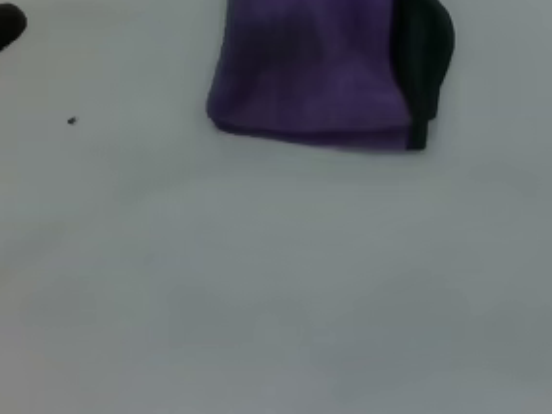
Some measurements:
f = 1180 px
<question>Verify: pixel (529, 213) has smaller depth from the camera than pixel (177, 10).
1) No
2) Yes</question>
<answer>2)</answer>
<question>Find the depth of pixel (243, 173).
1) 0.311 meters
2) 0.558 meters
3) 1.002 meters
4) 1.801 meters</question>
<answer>2)</answer>
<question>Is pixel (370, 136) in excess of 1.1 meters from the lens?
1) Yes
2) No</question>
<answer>2)</answer>
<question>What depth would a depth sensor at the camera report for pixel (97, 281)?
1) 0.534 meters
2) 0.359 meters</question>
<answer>1)</answer>
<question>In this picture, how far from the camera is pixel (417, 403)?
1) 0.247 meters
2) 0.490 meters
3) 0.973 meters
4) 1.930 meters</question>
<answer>2)</answer>
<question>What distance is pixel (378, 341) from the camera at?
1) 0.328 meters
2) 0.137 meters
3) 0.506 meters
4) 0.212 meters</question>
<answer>3)</answer>
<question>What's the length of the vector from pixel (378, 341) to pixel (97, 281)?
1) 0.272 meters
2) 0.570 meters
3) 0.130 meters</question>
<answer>3)</answer>
